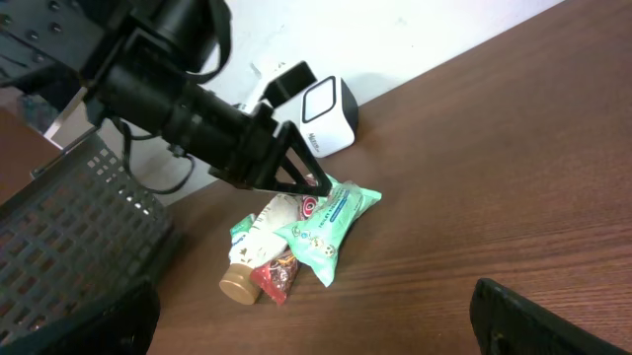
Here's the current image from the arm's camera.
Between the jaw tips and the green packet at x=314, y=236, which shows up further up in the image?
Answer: The green packet at x=314, y=236 is further up in the image.
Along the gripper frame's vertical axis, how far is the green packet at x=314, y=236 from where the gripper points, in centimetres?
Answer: You'd move 12.9 cm down.
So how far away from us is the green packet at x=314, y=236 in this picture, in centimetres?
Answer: About 34.2 cm from the camera.
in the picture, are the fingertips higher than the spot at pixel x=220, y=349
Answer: Yes.
